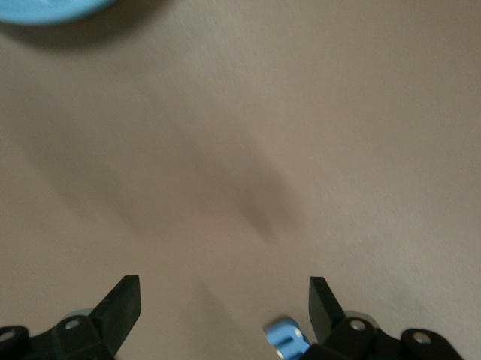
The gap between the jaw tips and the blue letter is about 8.3 centimeters.
